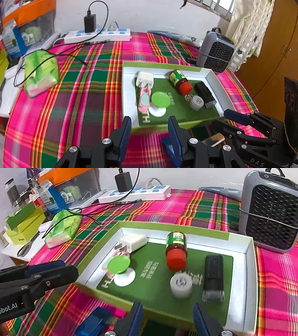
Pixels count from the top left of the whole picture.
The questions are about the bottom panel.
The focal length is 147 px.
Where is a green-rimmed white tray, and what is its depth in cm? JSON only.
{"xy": [248, 291], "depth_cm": 16.4}
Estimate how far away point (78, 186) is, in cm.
46.6
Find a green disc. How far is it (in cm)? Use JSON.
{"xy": [118, 263], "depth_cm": 18.9}
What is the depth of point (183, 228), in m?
0.23
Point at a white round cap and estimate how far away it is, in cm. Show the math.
Position in the image: (180, 285)
Edges: (180, 272), (180, 298)
Apparent span = 298 − 272 = 26 px
True span ≈ 3.2 cm
Depth = focal length × true span ÷ apparent span = 147 × 3.2 ÷ 26 = 18.1 cm
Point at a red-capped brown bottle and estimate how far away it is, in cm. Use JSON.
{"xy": [176, 250], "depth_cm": 19.4}
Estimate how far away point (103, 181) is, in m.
0.59
